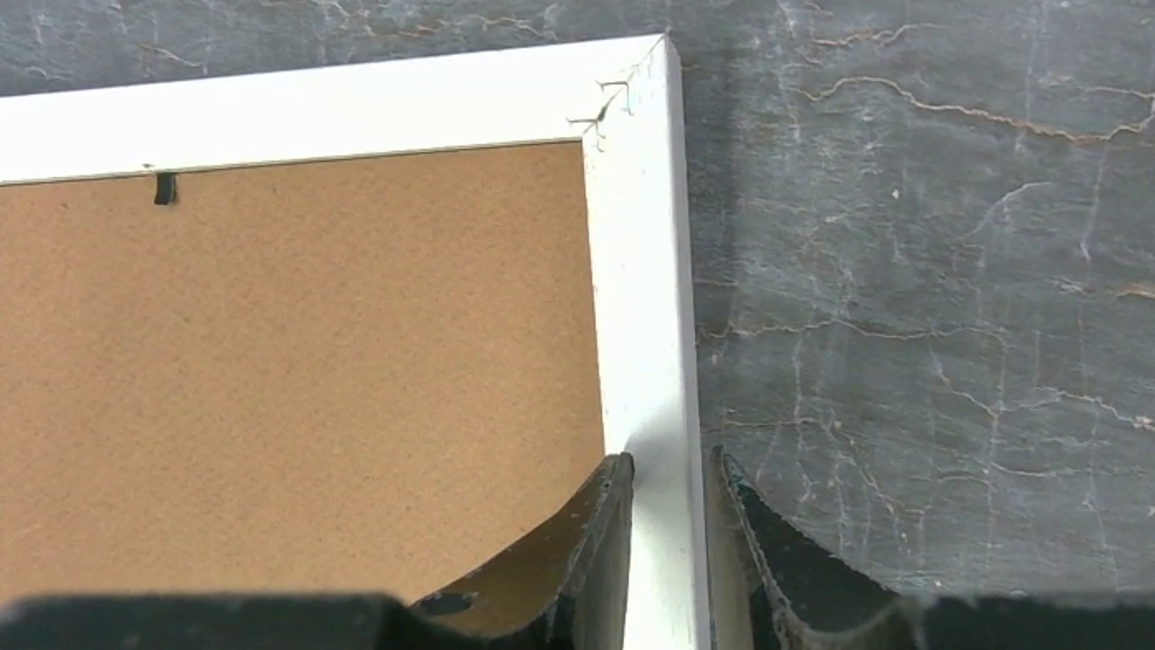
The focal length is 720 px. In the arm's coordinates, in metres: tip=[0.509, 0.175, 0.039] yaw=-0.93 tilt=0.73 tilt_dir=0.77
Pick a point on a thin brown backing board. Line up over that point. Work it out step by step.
Thin brown backing board: at (290, 389)
Spot straight below the gripper: (668, 465)
Offset right in the picture ≈ -0.089 m
Offset up in the picture ≈ 0.014 m
Picture right, in the arm's axes = (cos(yaw), sin(yaw)) = (cos(-0.93), sin(-0.93)) = (0.598, -0.802)
Picture up, in the arm's axes = (-sin(yaw), cos(yaw)) = (0.802, 0.598)
Move = offset right × picture right + offset up × picture up = -0.089 × (0.598, -0.802) + 0.014 × (0.802, 0.598) = (-0.042, 0.080) m
New position = tip + move = (0.509, 0.175) + (-0.042, 0.080) = (0.467, 0.255) m
Distance to move = √((-0.042)² + 0.080²) = 0.090 m
Lined up to begin with (within 0.02 m)? 0.090 ≥ 0.02, so no
